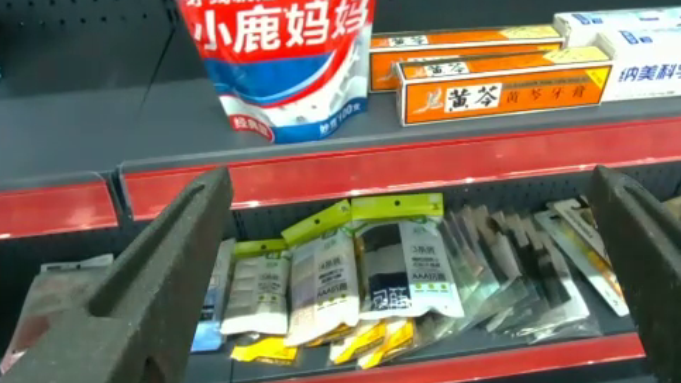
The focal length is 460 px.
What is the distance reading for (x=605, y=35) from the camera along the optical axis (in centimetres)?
39.8

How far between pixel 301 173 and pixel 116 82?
0.263 meters

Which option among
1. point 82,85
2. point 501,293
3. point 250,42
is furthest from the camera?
point 501,293

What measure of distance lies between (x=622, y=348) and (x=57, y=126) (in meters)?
0.770

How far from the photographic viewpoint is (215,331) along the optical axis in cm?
70.5

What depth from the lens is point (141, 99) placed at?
1.593 ft

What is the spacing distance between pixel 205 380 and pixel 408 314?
318 mm

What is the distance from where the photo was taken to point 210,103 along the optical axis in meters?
0.465

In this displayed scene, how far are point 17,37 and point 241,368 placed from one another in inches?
20.71

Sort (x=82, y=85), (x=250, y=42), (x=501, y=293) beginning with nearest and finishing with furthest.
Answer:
1. (x=250, y=42)
2. (x=82, y=85)
3. (x=501, y=293)

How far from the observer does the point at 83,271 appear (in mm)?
803

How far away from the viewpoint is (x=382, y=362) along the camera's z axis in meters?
0.666

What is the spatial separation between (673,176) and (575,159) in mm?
659

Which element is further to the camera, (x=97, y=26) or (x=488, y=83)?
(x=97, y=26)

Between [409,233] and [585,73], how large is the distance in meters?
0.381

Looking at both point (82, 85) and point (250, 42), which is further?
point (82, 85)

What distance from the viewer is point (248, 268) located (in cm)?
77.6

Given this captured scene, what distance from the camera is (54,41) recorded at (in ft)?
1.929

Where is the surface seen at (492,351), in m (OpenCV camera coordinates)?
(0.217, 0.230, 0.648)

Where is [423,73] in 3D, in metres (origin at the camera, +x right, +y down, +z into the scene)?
(0.068, -0.097, 0.383)

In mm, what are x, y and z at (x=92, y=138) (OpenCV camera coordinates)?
(-227, -48, 439)

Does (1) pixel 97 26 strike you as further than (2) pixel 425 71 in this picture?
Yes

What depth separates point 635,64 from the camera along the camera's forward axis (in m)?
0.387
